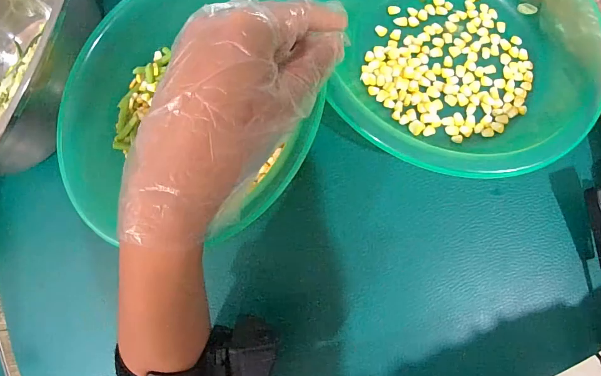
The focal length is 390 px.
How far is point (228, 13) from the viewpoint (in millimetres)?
164

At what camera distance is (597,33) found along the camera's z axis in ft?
0.711

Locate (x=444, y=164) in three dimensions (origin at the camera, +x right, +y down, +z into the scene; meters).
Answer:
(0.092, -0.015, 0.235)

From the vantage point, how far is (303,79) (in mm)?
193

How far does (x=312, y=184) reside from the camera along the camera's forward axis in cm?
31.0

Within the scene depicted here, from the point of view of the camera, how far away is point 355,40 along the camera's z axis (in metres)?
0.307

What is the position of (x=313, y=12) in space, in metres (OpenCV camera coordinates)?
(0.005, -0.094, 0.191)

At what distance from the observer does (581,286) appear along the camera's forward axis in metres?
0.259

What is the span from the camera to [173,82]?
0.551 ft

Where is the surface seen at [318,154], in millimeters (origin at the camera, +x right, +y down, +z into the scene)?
(15, -27, 314)

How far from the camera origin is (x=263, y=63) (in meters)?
0.168

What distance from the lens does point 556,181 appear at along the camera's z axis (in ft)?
0.905
